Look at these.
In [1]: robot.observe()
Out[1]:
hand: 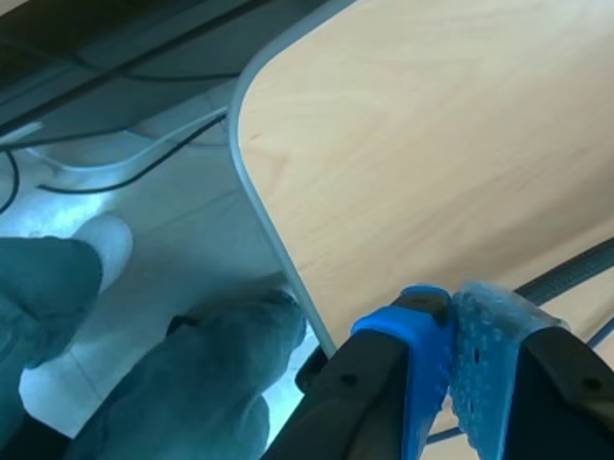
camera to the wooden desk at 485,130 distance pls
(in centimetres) 33.2 cm
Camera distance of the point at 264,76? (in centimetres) 34.0 cm
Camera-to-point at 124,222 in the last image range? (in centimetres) 107.6 cm
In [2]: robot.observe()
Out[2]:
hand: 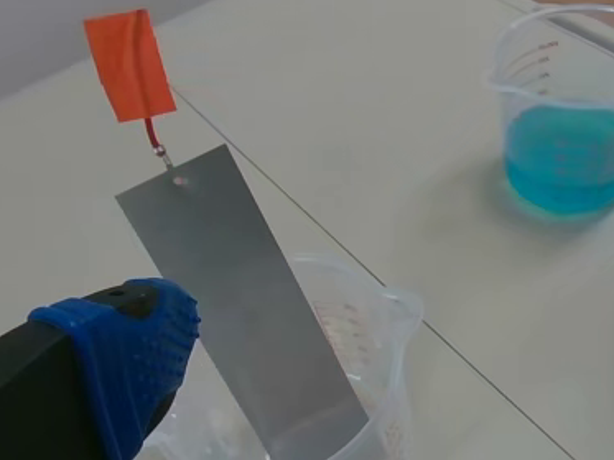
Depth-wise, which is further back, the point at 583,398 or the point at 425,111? the point at 425,111
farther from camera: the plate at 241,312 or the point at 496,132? the point at 496,132
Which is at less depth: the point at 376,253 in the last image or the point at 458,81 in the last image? the point at 376,253 in the last image
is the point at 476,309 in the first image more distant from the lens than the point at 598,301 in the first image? nope
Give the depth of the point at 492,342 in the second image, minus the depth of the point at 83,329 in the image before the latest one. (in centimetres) -82.5 cm
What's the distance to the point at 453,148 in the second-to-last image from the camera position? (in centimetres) 33.6 cm
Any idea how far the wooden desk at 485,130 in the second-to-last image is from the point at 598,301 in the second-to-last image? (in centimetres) 11.5 cm
